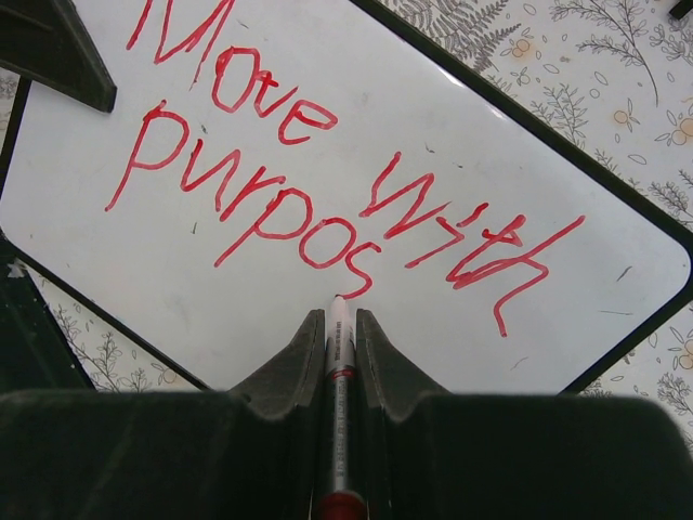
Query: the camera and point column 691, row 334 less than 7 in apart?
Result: no
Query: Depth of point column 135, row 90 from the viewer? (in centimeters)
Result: 18.9 cm
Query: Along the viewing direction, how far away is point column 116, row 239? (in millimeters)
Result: 219 mm
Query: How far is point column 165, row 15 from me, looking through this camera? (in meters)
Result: 0.175 m
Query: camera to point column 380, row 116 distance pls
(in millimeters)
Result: 167 mm
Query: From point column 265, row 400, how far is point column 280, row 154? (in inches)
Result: 5.1 in
